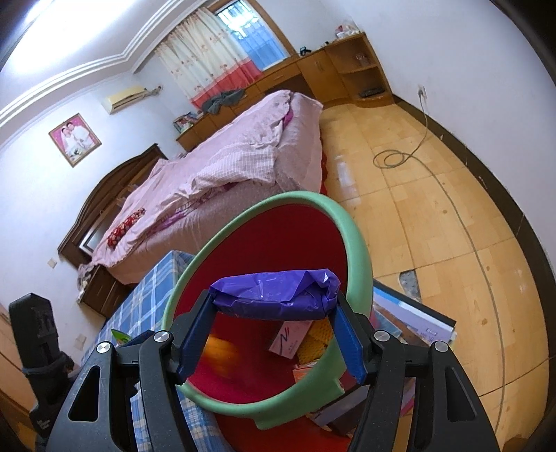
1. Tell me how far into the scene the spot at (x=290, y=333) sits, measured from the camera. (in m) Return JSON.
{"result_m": 0.356}
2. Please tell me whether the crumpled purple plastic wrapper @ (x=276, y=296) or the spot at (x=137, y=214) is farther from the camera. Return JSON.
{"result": "spot at (x=137, y=214)"}
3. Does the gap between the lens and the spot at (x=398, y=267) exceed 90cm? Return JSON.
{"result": false}
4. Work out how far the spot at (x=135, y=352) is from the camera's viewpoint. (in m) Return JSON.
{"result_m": 0.065}
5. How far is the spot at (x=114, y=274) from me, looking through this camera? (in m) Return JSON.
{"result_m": 1.529}
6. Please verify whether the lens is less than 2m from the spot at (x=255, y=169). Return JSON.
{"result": true}
